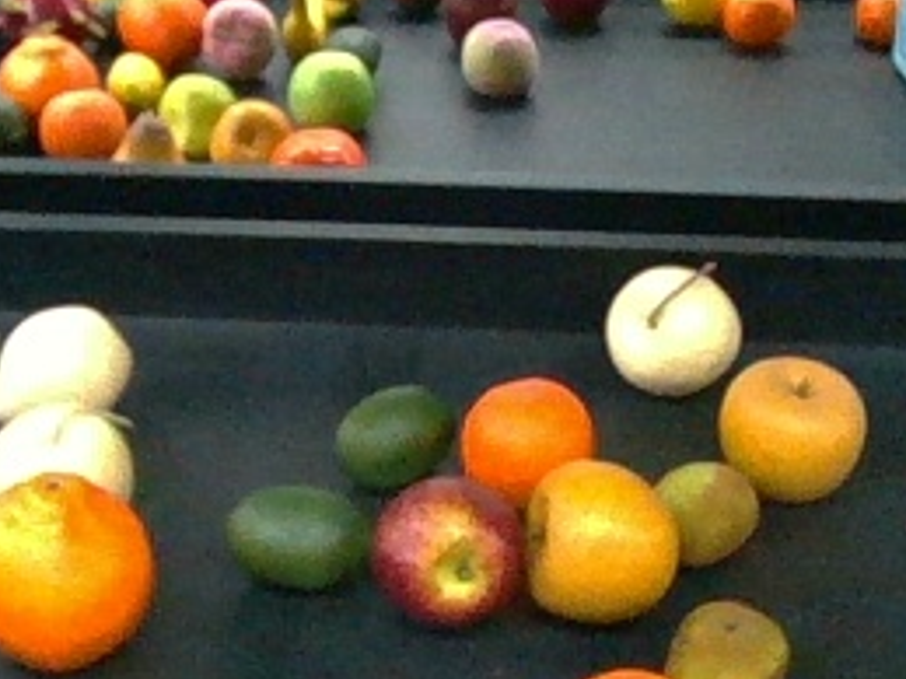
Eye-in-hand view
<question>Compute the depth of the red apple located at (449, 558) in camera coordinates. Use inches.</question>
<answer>28.3 inches.</answer>
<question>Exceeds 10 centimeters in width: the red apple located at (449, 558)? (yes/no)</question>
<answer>no</answer>
